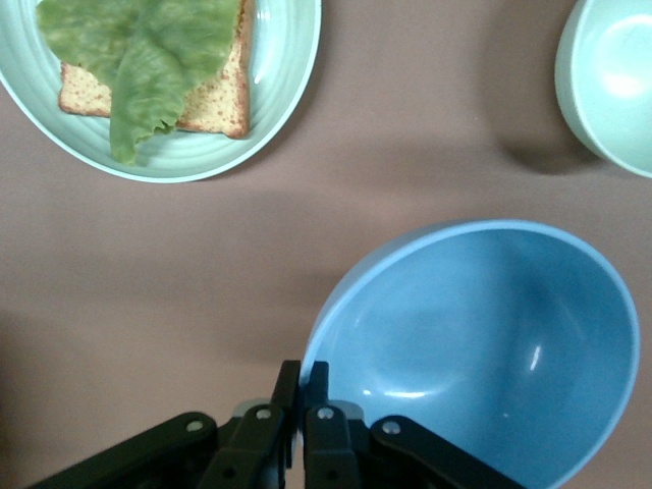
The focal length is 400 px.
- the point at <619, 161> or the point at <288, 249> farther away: point at <288, 249>
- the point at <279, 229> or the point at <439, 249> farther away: point at <279, 229>
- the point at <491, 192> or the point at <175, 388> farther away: point at <175, 388>
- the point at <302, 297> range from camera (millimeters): 300
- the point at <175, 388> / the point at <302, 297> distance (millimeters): 135
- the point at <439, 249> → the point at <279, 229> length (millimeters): 145
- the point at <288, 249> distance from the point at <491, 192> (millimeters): 149
